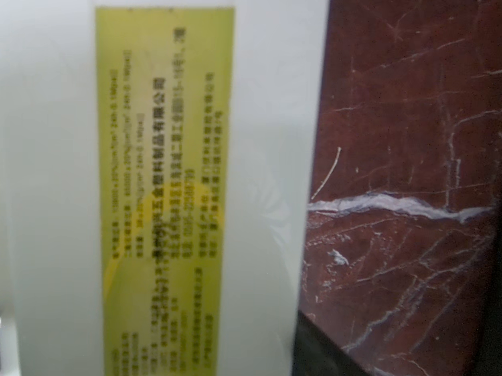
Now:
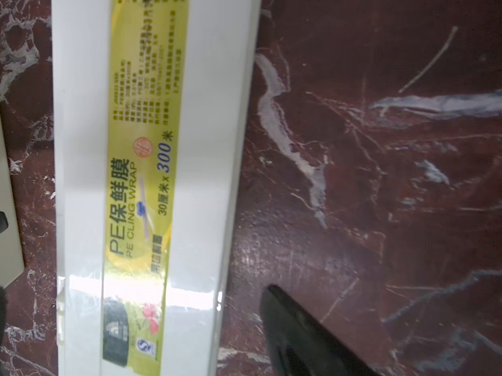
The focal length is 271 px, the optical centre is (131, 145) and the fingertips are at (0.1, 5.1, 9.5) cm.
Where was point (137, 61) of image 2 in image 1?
[148, 332]
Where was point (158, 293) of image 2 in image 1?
out of view
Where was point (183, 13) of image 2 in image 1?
[213, 270]
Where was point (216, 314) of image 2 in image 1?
out of view
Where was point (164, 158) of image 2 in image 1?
out of view
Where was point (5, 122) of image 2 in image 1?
out of view
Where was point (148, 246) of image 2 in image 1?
out of view
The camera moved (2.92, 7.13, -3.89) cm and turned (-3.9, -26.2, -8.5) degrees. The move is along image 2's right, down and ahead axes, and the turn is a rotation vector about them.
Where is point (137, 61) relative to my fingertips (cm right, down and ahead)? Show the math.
Same point in image 1: (148, 332)
Lens distortion: small
Corrected for the turn = (148, 332) rotated by (3.9, 26.2, 8.5) degrees = (250, 336)
Disparity in y = 336 - 61 = 275 px
Pixels from centre = 336 - 145 = 191 px
Depth = (focal length · move down - pixels from centre · move ahead) / disparity = (271 · 7.13 - 191 · (-3.89)) / 275 = (1932.23 - (-742.99)) / 275 = 2675.22 / 275 = 9.7 cm
Right of the camera ≈ 0.2 cm
Down from the camera ≈ -2.8 cm
From the fingertips = (right, down, depth) - fingertips = (0.2, -2.8, 9.7) - (0.1, 5.1, 9.5) = (0.1, -7.9, 0.2) cm
Between the fingers? no
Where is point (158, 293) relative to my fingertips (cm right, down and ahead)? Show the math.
Same point in image 1: out of view, so can't triangulate
Estimated depth ≈ 12.0 cm
Right of the camera ≈ 1.2 cm
Down from the camera ≈ 6.1 cm
From the fingertips = (right, down, depth) - fingertips = (1.2, 6.1, 12.0) - (0.1, 5.1, 9.5) = (1.1, 1.0, 2.5) cm
Between the fingers? no
